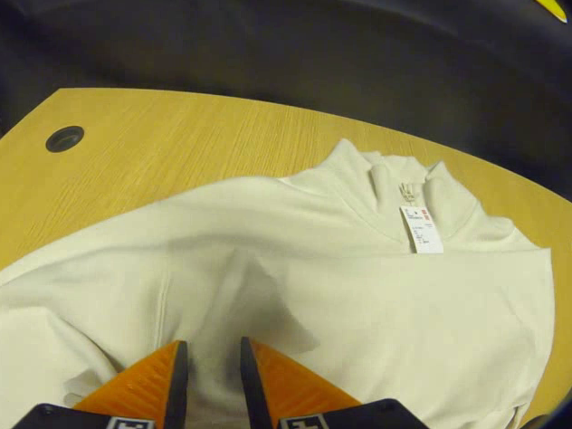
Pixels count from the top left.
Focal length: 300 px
Prompt: Find out if the spot at (372, 40) is farther than 20cm from the camera
Response: Yes

Prompt: Where along the depth axis is the spot at (146, 162), counting from the camera?
Response: 27.8cm

Prompt: Given 10cm, is the spot at (131, 198) nearer the camera than that?
Response: No

Prompt: What is the direct line distance between the spot at (6, 103) and the spot at (146, 162)?
Response: 49.5cm

Prompt: What is the direct line distance between the spot at (131, 198) and the spot at (339, 372)?
Response: 24.6cm

Prompt: Compute the norm of the vector from the spot at (372, 40) to the spot at (428, 163).
Response: 19.2cm

Prompt: How far off is the spot at (339, 372) from whoever took this picture?
Response: 17.4cm

